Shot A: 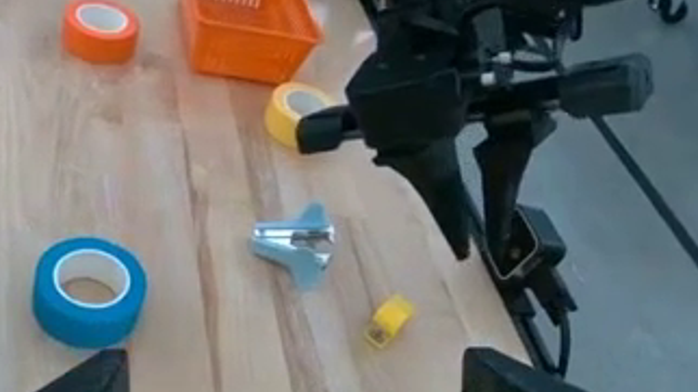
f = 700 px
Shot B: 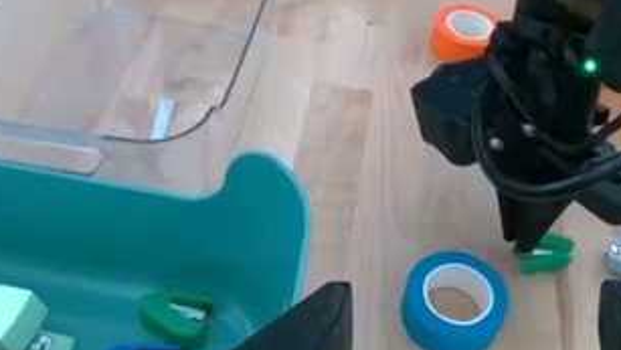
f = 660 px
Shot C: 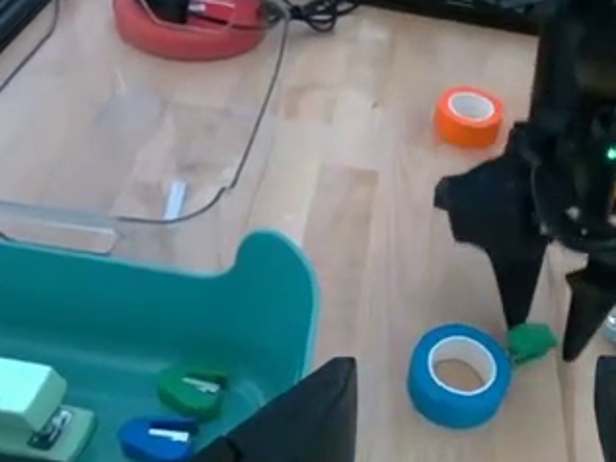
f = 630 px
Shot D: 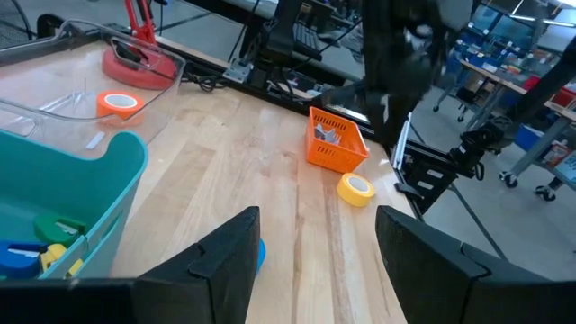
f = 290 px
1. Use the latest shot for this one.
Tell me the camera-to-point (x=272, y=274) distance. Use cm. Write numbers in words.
thirty-two centimetres
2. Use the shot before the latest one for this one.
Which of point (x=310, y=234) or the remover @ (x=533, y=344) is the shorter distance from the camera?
the remover @ (x=533, y=344)
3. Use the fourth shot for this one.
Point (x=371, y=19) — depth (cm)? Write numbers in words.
thirty-six centimetres
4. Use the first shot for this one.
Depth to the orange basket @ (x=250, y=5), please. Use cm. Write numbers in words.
seventy centimetres
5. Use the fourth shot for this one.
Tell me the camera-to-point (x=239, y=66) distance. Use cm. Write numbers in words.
seventy-six centimetres
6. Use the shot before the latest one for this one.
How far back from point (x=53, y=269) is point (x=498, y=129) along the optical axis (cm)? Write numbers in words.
nineteen centimetres
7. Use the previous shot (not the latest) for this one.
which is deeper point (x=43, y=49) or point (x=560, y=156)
point (x=43, y=49)
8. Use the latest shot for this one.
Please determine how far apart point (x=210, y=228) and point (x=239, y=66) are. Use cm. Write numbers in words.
fifty-four centimetres
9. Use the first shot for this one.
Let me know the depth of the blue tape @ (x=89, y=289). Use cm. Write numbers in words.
thirty-eight centimetres
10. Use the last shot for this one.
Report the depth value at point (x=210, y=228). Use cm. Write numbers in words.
thirty-four centimetres
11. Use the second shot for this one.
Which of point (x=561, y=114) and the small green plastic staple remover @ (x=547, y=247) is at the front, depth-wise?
point (x=561, y=114)
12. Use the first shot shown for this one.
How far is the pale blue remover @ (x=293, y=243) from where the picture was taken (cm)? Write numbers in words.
forty-seven centimetres
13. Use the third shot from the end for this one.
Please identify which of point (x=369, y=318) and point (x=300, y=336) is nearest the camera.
point (x=300, y=336)
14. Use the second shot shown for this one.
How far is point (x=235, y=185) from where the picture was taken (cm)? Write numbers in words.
thirty-three centimetres
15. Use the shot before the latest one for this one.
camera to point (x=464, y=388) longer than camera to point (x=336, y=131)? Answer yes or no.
no
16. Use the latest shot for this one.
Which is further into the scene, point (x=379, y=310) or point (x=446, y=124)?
point (x=446, y=124)
